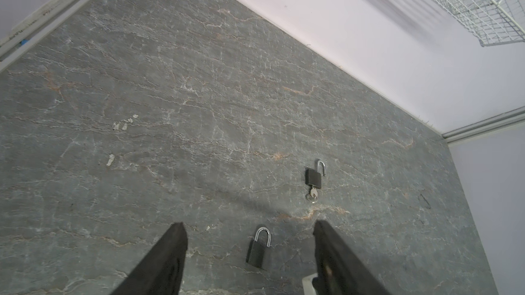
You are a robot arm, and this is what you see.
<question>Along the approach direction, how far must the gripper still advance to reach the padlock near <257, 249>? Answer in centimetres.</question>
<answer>About 13 cm along the axis.</answer>
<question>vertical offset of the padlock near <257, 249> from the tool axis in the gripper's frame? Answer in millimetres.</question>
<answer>You'd move 206 mm down.</answer>
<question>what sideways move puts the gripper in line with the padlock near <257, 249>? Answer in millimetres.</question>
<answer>It comes to 19 mm right.</answer>
